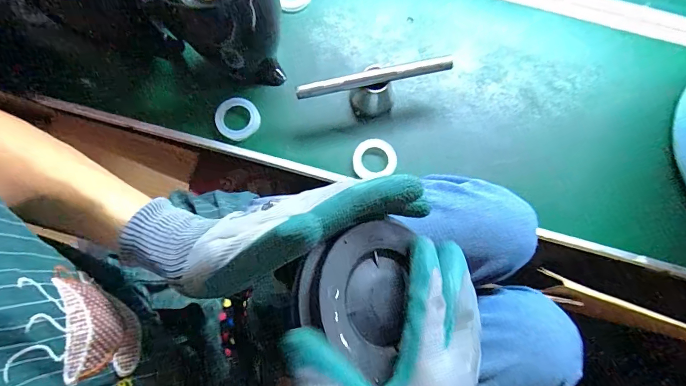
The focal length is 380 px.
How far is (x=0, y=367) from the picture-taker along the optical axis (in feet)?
0.635

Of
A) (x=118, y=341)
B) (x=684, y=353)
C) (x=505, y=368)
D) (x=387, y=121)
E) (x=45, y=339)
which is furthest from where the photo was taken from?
(x=684, y=353)

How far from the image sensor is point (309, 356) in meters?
0.205

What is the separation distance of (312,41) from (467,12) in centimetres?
23.8

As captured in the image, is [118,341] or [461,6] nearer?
[118,341]

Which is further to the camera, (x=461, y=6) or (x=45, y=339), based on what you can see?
(x=461, y=6)

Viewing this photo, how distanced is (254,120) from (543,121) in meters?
0.407

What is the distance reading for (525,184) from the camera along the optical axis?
1.752 feet

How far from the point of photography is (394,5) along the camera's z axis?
1.833 feet

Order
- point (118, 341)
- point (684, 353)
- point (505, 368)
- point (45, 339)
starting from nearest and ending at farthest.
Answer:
point (45, 339), point (118, 341), point (505, 368), point (684, 353)

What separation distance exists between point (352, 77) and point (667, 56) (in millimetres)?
464

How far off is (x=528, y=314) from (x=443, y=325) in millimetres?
175

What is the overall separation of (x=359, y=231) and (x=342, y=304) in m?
0.049

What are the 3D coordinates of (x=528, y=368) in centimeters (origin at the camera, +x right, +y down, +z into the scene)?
(16.8, 15.9, 34.2)

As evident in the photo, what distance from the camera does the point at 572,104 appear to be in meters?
0.540

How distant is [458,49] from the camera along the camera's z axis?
0.549 metres

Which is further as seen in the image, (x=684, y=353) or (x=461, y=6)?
(x=684, y=353)

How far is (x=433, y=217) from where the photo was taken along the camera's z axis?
0.376 m

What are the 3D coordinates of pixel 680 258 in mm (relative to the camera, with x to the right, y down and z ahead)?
(457, 89, 513)

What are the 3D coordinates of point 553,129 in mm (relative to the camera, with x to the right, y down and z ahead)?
(299, -91, 537)

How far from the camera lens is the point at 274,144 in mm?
533

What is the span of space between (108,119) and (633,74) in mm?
746

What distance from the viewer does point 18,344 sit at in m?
0.201
